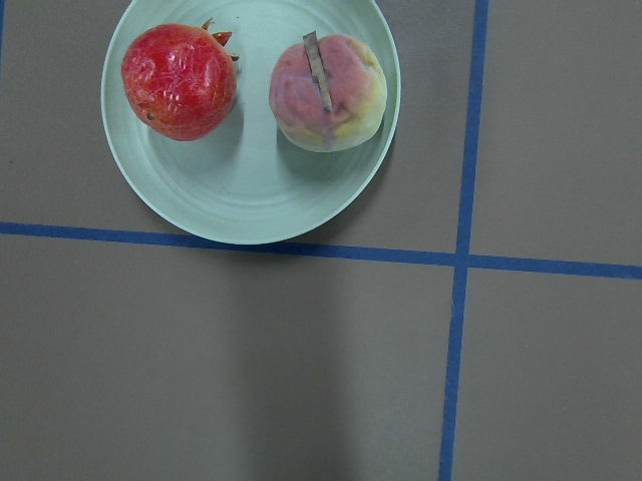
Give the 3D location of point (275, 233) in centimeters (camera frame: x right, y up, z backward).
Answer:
(-3.5, 0.4, -35.2)

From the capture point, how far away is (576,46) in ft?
1.15

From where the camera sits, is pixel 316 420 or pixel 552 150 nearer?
pixel 552 150

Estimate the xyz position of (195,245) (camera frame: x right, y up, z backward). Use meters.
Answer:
(-0.105, -0.005, -0.386)

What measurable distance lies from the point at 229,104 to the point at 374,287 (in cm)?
17.8

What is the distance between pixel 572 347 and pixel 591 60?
0.22 meters

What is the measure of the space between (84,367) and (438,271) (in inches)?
12.22

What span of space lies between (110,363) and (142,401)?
0.04m

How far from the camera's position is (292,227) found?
13.88 inches

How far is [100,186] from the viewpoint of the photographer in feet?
1.29

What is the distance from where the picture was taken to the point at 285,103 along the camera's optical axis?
301 millimetres

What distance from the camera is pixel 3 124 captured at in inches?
15.75

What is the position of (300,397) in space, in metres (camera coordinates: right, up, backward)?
(-0.017, -0.131, -0.380)

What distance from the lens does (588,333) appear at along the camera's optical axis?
1.170 feet

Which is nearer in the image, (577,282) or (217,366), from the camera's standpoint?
(577,282)

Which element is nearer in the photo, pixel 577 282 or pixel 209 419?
pixel 577 282

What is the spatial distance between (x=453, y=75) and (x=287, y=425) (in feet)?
1.02

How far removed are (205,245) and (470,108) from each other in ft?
0.79

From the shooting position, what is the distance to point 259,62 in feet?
1.21

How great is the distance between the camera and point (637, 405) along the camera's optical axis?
1.163 ft

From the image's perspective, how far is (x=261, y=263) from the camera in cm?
38.1
